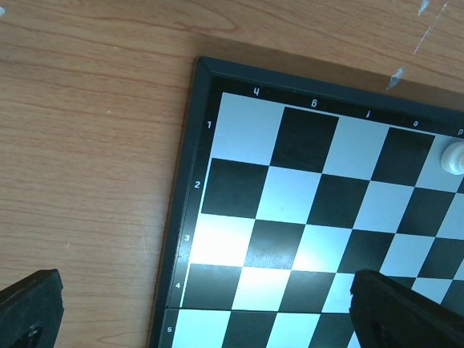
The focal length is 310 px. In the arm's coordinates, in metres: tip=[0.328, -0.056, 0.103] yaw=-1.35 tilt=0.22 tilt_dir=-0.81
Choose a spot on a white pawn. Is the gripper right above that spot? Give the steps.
White pawn: at (452, 160)
Spot straight below the gripper: (180, 197)
Gap right in the picture ≈ 0.156 m
Gap up in the picture ≈ 0.014 m
Picture right, in the arm's axes = (cos(yaw), sin(yaw)) = (cos(-1.35), sin(-1.35)) = (0.219, -0.976)
Picture up, in the arm's axes = (-sin(yaw), cos(yaw)) = (0.976, 0.219)
Move = gap right × picture right + gap up × picture up = 0.156 × (0.219, -0.976) + 0.014 × (0.976, 0.219) = (0.048, -0.149) m
New position = tip + move = (0.328, -0.056) + (0.048, -0.149) = (0.376, -0.205) m
Length of the move = √(0.048² + (-0.149)²) = 0.157 m
Lined up (within 0.02 m)? 0.157 ≥ 0.02, so no
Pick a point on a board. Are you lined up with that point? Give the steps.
Board: at (312, 183)
Spot straight below the gripper: (180, 197)
Gap right in the picture ≈ 0.074 m
Gap up in the picture ≈ 0.004 m
Picture right, in the arm's axes = (cos(yaw), sin(yaw)) = (cos(-1.35), sin(-1.35)) = (0.219, -0.976)
Picture up, in the arm's axes = (-sin(yaw), cos(yaw)) = (0.976, 0.219)
Move = gap right × picture right + gap up × picture up = 0.074 × (0.219, -0.976) + 0.004 × (0.976, 0.219) = (0.020, -0.071) m
New position = tip + move = (0.328, -0.056) + (0.020, -0.071) = (0.348, -0.127) m
Length of the move = √(0.020² + (-0.071)²) = 0.074 m
Lined up (within 0.02 m)? 0.074 ≥ 0.02, so no
